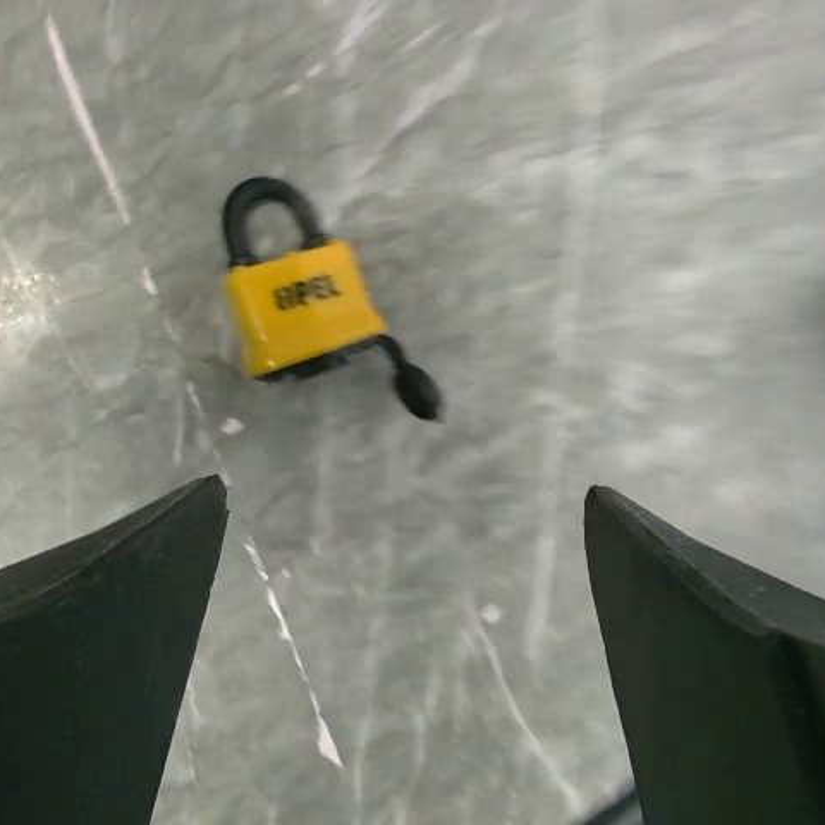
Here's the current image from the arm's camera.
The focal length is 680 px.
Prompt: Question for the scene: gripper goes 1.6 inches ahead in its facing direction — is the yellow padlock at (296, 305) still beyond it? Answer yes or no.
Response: Yes.

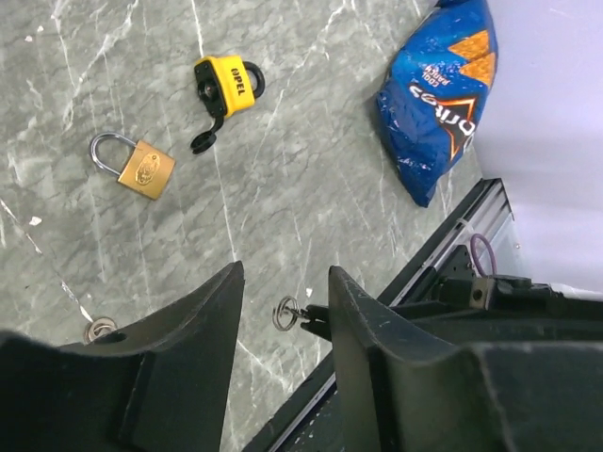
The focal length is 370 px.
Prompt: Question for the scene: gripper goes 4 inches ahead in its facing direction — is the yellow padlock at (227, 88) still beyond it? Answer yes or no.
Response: Yes.

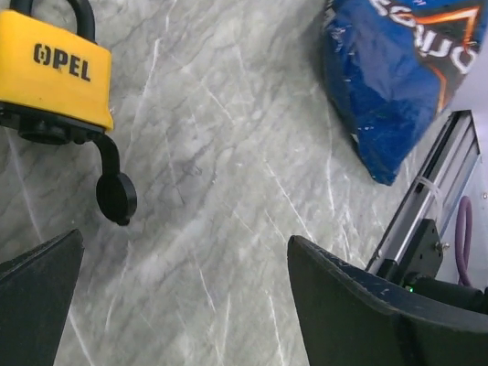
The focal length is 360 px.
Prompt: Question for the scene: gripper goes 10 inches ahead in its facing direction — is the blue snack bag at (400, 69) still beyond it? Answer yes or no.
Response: No.

